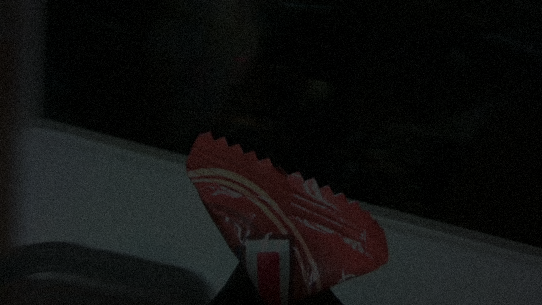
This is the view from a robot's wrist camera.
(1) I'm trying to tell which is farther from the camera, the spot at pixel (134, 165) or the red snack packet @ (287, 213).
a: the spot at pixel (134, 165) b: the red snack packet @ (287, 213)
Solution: a
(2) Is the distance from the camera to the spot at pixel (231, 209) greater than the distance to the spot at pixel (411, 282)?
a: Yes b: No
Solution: b
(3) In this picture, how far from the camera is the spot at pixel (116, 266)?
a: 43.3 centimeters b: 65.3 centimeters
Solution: a
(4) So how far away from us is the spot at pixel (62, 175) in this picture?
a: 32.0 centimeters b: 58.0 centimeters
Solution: b
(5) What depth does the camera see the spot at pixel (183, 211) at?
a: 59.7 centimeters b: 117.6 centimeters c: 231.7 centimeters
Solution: a
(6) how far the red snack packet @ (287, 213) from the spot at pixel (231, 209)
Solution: 1.6 centimeters
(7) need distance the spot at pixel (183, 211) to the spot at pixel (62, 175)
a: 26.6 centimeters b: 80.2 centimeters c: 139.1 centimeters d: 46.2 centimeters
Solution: a
